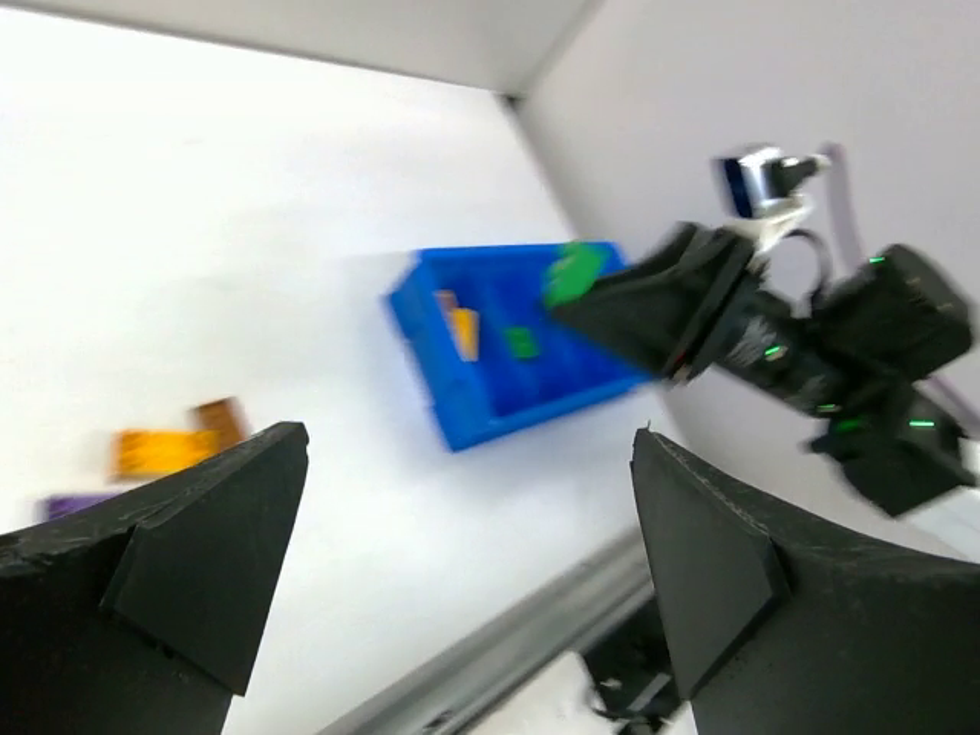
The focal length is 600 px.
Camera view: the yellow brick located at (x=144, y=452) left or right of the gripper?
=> left
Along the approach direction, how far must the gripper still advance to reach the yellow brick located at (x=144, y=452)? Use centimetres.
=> 14.5 centimetres
